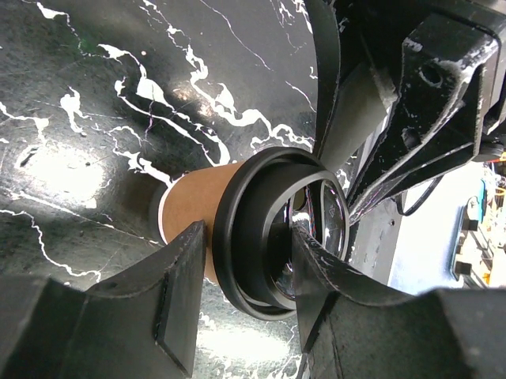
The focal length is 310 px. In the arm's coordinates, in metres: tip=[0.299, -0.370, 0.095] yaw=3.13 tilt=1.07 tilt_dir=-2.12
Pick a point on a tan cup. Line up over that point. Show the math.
Tan cup: pixel (192, 201)
Spot straight below the gripper: (250, 232)
Offset right in the image ≈ -0.012 m
Offset up in the image ≈ 0.014 m
Image right, in the arm's axes = (cos(yaw), sin(yaw)) = (cos(3.13), sin(3.13)) = (-1.000, 0.012)
Image up, in the arm's axes = (-sin(yaw), cos(yaw)) = (-0.012, -1.000)
Move = offset right × image right + offset up × image up = -0.012 × (-1.000, 0.012) + 0.014 × (-0.012, -1.000) = (0.012, -0.014) m
Target = tip + move = (0.299, -0.370) + (0.012, -0.014) = (0.311, -0.384) m
Length of the move = √(0.012² + (-0.014)²) = 0.018 m
Lined up before the move (within 0.02 m)? 0.018 < 0.02, so yes
